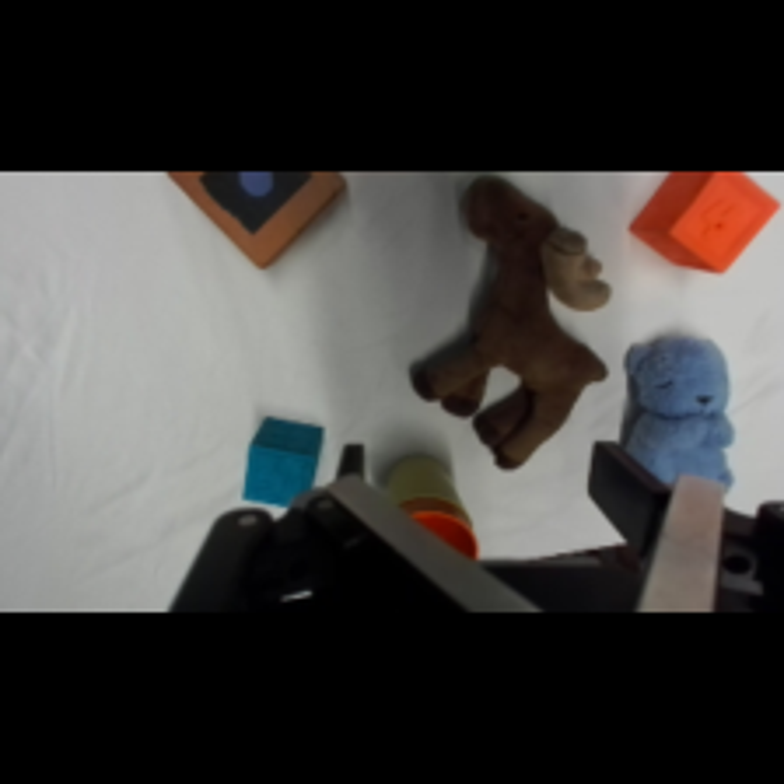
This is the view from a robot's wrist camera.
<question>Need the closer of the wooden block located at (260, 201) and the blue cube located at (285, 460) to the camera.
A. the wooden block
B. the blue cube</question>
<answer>A</answer>
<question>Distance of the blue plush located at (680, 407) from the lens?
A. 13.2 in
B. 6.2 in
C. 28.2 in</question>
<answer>A</answer>
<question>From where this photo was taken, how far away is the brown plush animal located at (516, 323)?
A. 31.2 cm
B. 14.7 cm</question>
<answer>A</answer>
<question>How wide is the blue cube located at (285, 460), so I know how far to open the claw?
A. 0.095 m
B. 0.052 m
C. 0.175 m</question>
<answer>B</answer>
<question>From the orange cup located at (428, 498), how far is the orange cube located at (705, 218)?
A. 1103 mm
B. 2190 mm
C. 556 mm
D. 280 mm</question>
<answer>D</answer>
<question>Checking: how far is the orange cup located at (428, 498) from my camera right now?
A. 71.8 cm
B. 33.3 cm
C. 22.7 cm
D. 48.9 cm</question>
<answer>B</answer>
